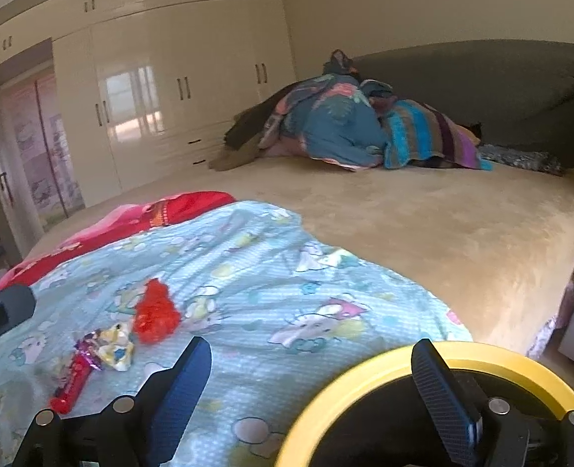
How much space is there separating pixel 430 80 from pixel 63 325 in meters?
1.832

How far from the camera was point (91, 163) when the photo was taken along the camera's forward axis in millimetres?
2319

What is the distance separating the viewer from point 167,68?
239.1 centimetres

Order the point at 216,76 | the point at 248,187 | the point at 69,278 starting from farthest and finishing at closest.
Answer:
1. the point at 216,76
2. the point at 248,187
3. the point at 69,278

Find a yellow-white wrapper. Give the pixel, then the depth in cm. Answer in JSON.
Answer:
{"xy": [118, 348], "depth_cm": 32.1}

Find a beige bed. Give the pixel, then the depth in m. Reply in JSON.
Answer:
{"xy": [438, 226], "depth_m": 0.559}

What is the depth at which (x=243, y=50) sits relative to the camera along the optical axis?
8.687 feet

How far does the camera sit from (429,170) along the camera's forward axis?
0.971 meters

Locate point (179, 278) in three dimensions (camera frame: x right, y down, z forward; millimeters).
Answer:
(-183, 73, 493)

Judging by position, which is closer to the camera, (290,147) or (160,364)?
(160,364)

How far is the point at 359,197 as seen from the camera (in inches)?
31.68

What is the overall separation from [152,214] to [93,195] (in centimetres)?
214.9

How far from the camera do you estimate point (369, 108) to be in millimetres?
1049

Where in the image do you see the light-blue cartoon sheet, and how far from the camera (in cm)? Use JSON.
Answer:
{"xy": [264, 286], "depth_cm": 42.0}

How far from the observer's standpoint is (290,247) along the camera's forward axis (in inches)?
20.07

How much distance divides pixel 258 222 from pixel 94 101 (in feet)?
8.371

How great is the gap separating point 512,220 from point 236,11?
3.120 m

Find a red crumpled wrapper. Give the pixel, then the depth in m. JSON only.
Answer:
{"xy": [156, 311], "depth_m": 0.334}

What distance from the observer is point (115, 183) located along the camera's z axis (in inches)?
98.12

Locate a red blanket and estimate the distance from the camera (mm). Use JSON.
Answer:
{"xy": [155, 216], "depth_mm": 807}

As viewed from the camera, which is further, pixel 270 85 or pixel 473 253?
pixel 270 85

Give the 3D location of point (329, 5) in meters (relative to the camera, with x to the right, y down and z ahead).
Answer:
(0.315, -2.046, 2.142)

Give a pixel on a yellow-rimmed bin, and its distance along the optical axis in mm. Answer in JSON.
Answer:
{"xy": [414, 460], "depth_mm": 179}
